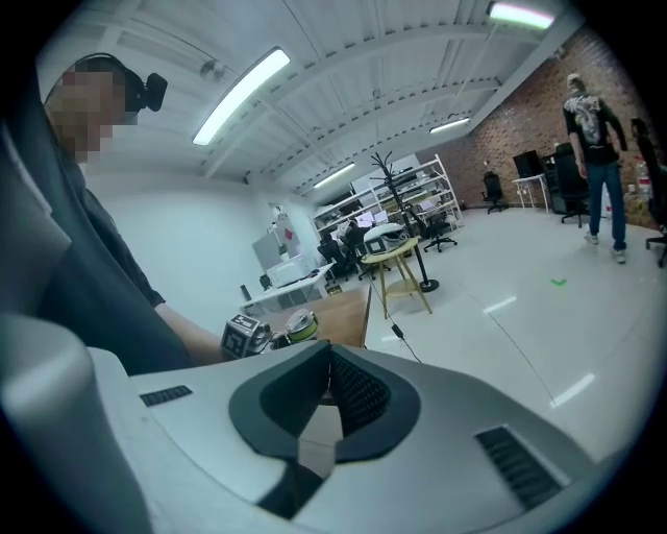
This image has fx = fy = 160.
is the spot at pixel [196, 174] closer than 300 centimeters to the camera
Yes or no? yes
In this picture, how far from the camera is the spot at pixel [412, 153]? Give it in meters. It's 3.785 meters away.
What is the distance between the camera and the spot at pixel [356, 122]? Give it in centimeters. 232.6 centimeters.
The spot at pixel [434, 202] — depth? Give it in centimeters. The spot at pixel [434, 202] sits about 345.8 centimeters away.
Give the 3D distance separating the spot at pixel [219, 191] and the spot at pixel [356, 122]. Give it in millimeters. Best guess: 2712 millimeters.
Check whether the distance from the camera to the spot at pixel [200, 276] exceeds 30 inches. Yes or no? yes
